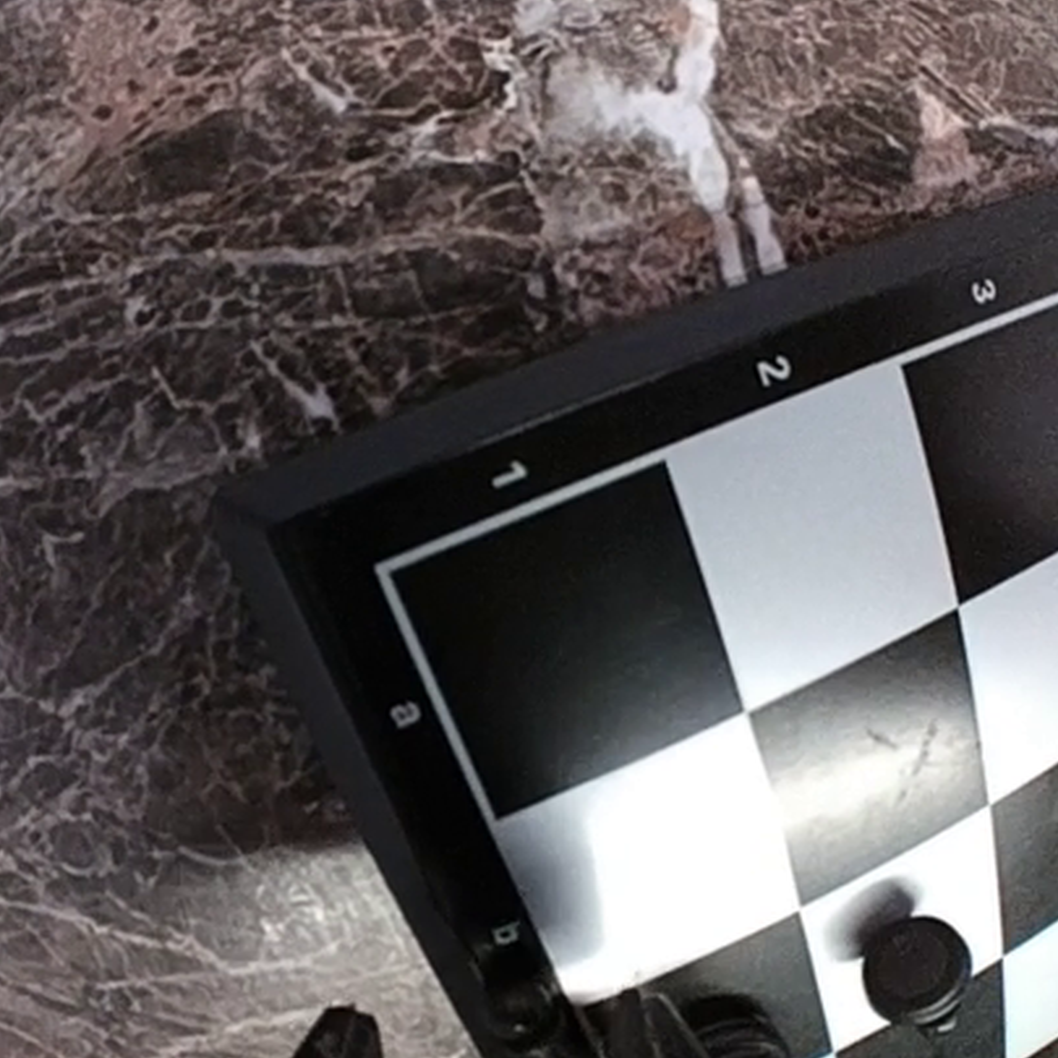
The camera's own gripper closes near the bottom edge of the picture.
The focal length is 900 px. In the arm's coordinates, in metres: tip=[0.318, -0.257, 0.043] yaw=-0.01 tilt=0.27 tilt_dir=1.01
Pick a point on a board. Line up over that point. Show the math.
Board: at (764, 628)
Going straight down, the gripper lands at: (483, 977)
Offset right in the image ≈ 0.034 m
Offset up in the image ≈ 0.044 m
Image right, in the arm's axes = (cos(yaw), sin(yaw)) = (cos(-0.01), sin(-0.01)) = (1.000, -0.010)
Image up, in the arm's axes = (-sin(yaw), cos(yaw)) = (0.010, 1.000)
Move = offset right * image right + offset up * image up = 0.034 * (1.000, -0.010) + 0.044 * (0.010, 1.000) = (0.034, 0.044) m
New position = tip + move = (0.318, -0.257) + (0.034, 0.044) = (0.352, -0.213) m
Length of the move = sqrt(0.034^2 + 0.044^2) = 0.056 m
Lined up already (within 0.02 m)? 0.056 >= 0.02, so no
